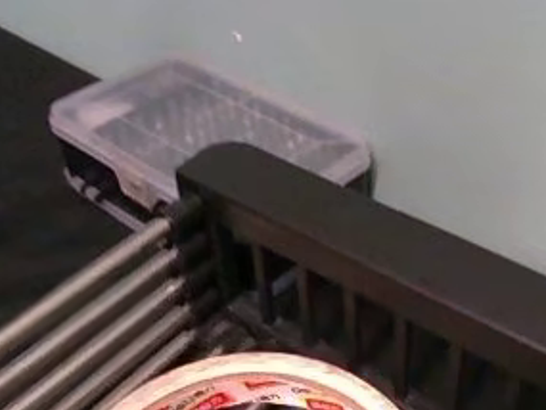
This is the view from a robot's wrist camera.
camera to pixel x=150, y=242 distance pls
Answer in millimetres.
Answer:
296 millimetres
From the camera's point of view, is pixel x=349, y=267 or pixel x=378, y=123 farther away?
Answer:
Pixel x=378, y=123
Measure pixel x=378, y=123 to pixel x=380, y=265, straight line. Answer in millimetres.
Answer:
140 millimetres
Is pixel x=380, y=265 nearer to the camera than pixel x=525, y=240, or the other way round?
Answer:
Pixel x=380, y=265
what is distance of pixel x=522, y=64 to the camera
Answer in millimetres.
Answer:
298 millimetres
